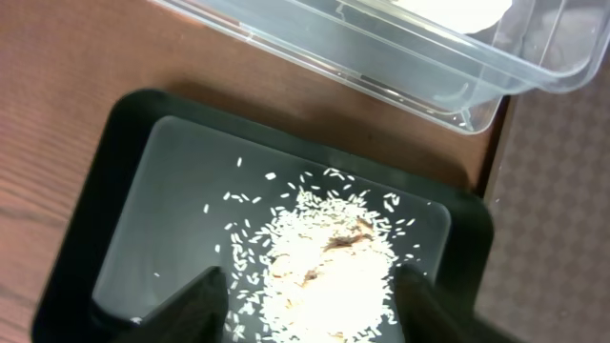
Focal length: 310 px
The black tray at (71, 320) within 0.12 m of the fingers' ends?
(A) No
(B) Yes
(A) No
